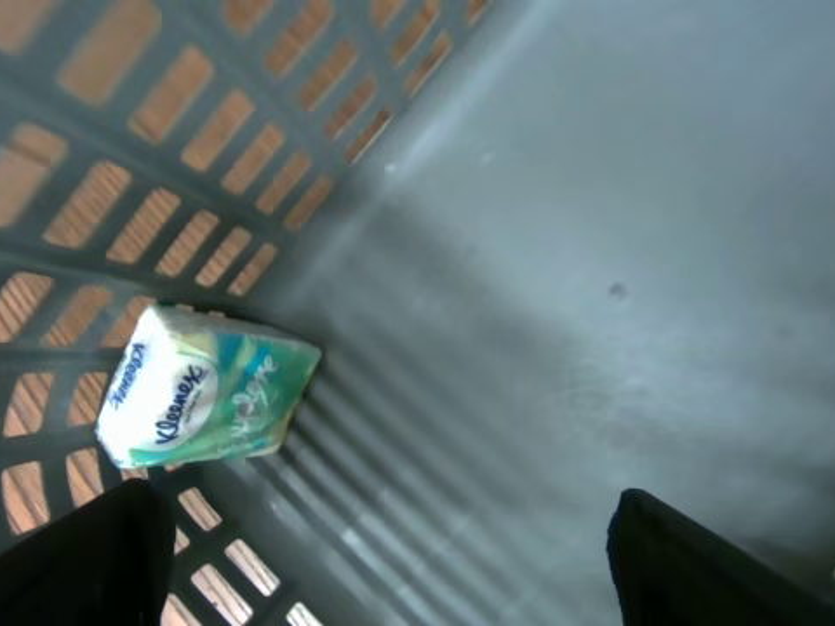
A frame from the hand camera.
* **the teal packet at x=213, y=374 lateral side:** left
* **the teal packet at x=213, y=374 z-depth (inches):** 7.8
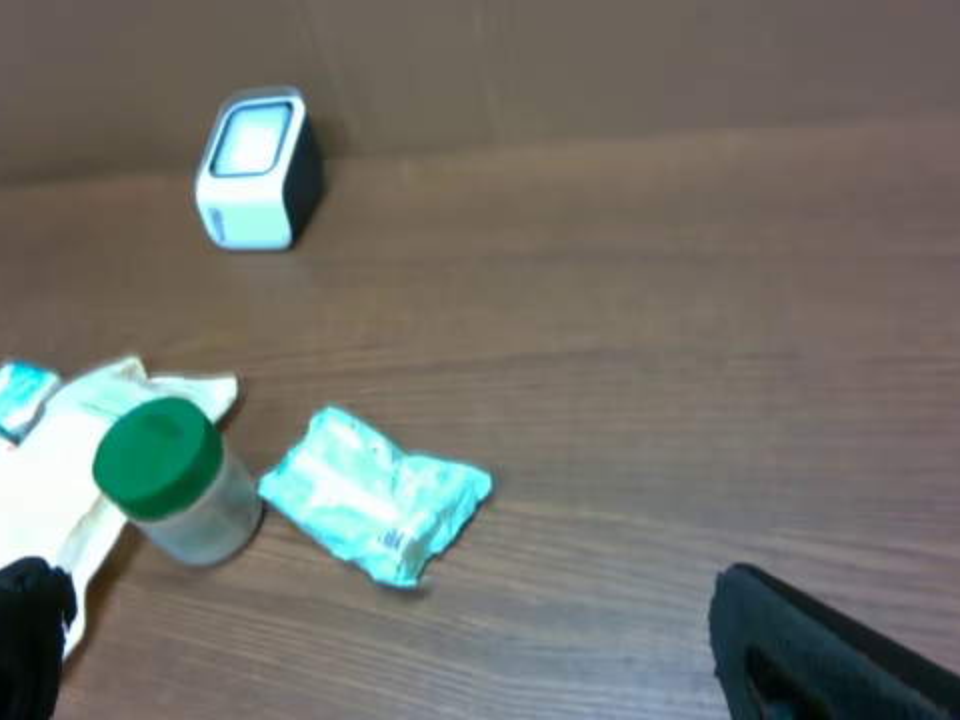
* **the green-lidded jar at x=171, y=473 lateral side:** left
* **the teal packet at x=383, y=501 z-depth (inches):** 14.2
